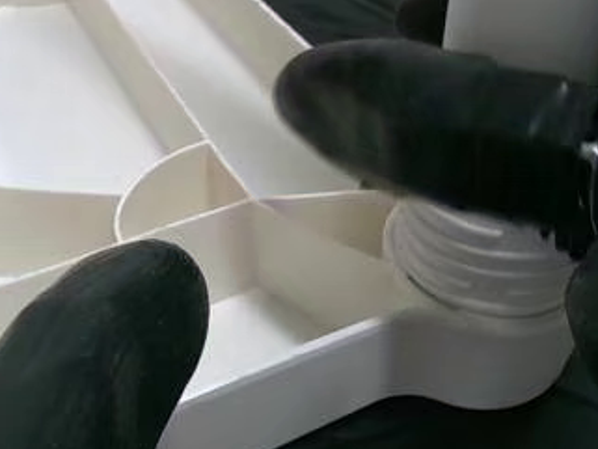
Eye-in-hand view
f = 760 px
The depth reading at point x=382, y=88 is 12.5 centimetres.
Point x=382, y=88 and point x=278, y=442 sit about 9.3 centimetres from each other.
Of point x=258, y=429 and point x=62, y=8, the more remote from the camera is point x=62, y=8.
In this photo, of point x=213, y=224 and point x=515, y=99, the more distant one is point x=213, y=224.
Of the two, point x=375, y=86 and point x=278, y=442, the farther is point x=278, y=442.
